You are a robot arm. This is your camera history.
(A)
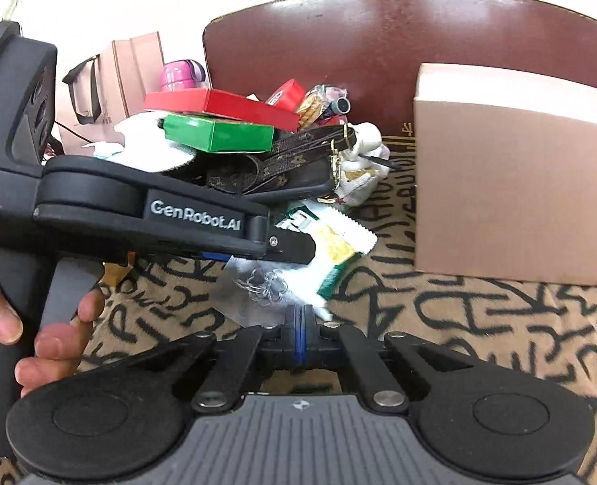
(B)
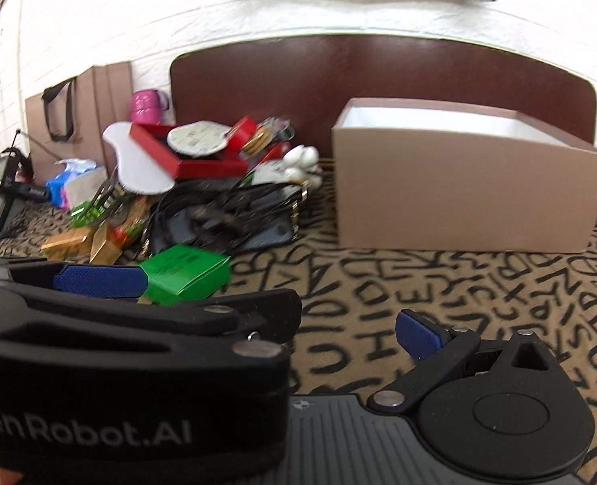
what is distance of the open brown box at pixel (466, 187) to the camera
23.1 centimeters
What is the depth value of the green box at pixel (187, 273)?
21.2 centimeters
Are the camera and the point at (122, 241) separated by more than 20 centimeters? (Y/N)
Y
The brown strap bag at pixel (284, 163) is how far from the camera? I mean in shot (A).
21.7 centimeters
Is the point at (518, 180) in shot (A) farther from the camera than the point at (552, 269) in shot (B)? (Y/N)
N
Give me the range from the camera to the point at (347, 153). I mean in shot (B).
24.1 centimeters
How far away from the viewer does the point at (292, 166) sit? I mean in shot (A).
21.7 centimeters
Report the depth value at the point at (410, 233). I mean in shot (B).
26.9 centimeters
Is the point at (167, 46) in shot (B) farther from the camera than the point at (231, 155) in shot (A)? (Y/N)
Y
